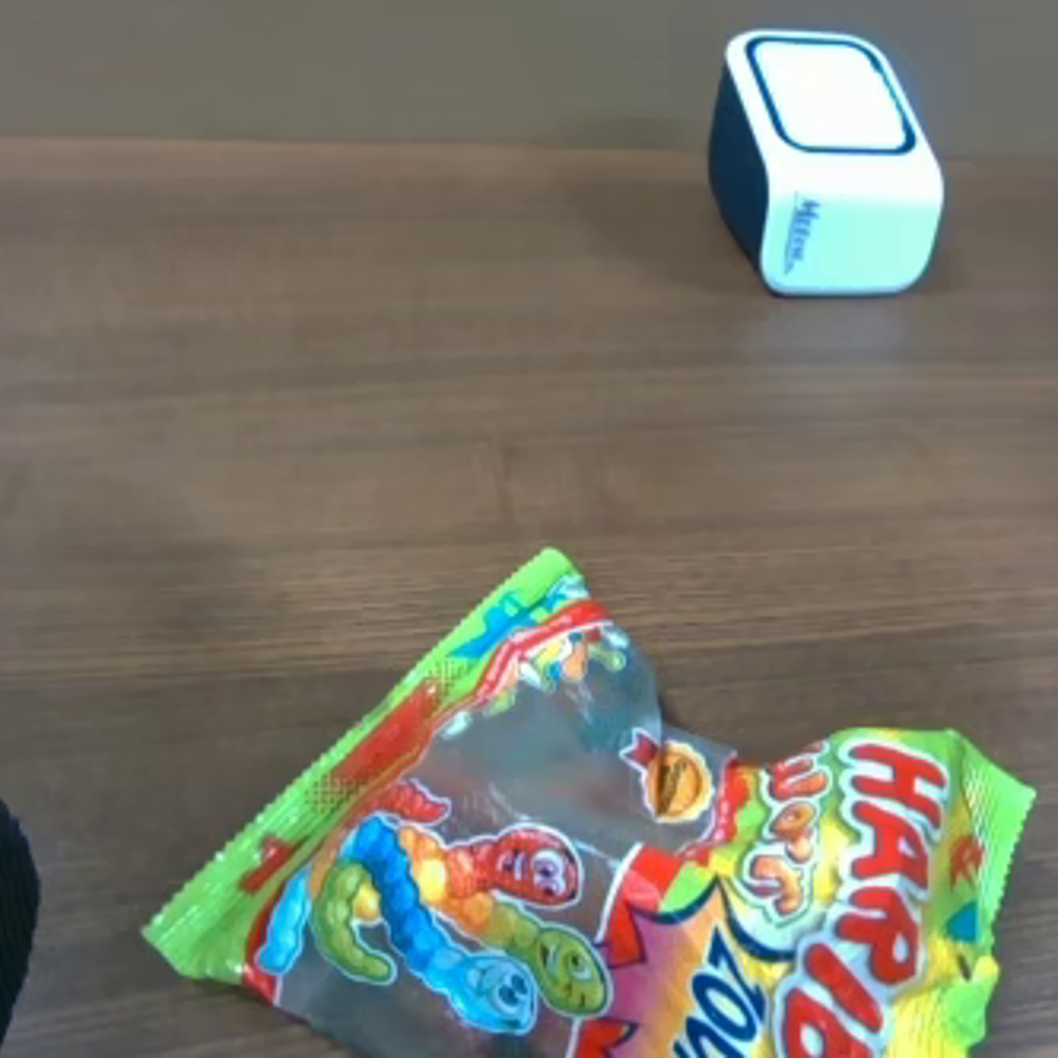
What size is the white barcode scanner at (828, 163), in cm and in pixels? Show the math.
Physical size ≈ 11.1 cm
Opposite edges: (710, 163), (935, 163)
Apparent size = 935 - 710 = 225 px
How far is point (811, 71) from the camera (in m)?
0.501
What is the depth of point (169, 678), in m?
0.289
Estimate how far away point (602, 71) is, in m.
0.582
